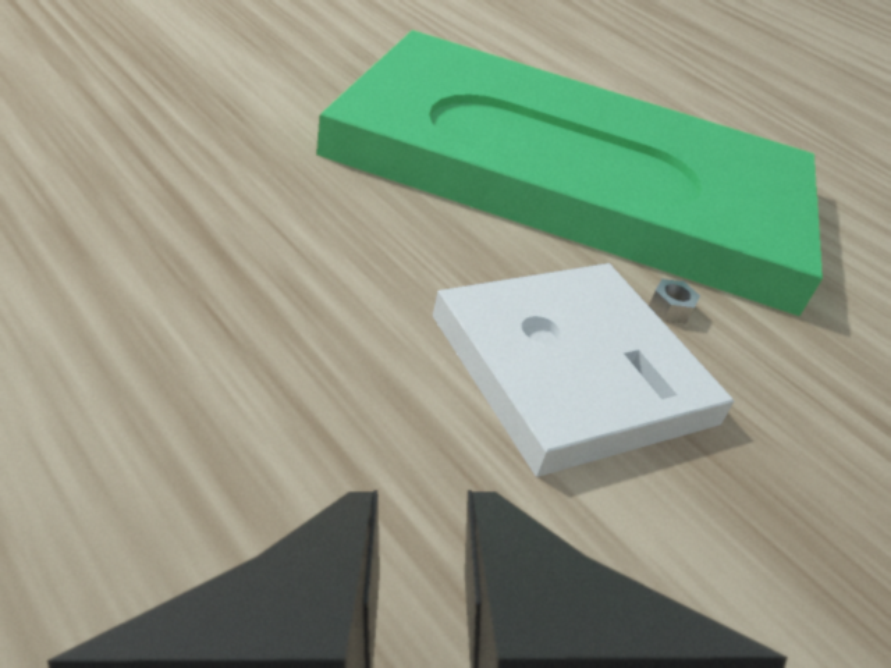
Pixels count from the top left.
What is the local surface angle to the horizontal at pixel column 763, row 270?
90°.
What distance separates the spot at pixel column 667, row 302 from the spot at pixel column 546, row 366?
0.058 metres.
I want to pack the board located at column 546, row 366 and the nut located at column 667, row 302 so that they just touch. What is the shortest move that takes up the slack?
0.010 metres.
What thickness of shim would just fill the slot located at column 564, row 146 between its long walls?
0.044 metres.
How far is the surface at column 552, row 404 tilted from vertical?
90°.
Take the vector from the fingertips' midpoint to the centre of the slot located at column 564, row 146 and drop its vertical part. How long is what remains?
0.193 metres.
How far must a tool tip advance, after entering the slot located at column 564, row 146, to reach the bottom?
0.004 metres.
